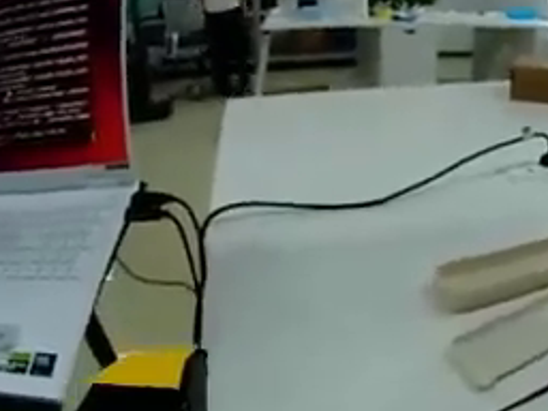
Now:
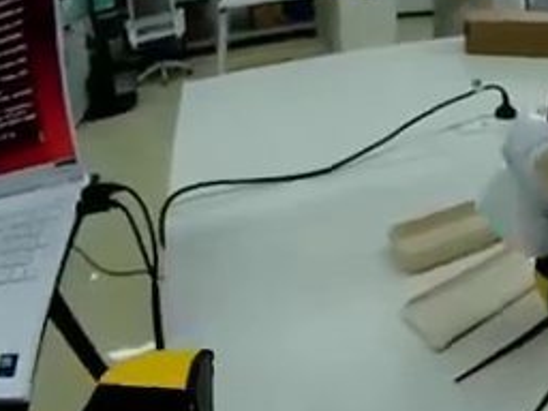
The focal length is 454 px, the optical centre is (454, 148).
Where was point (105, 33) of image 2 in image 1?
[146, 40]
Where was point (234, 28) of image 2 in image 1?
[275, 51]
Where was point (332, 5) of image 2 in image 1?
[374, 38]
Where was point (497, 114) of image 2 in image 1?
[542, 162]
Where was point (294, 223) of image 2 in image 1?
[340, 252]
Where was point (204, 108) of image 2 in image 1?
[247, 127]
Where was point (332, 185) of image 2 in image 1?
[380, 218]
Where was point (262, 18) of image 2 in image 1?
[303, 43]
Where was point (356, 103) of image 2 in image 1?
[402, 139]
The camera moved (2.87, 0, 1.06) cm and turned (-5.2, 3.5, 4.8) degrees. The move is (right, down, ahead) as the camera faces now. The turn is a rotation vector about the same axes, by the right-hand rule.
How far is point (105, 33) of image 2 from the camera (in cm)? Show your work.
Same point in image 1: (146, 40)
Lens distortion: too large to triangulate
Estimated depth ≈ 338.7 cm
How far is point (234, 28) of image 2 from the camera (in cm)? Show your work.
Same point in image 1: (275, 51)
Lens distortion: too large to triangulate
Estimated depth ≈ 458.8 cm
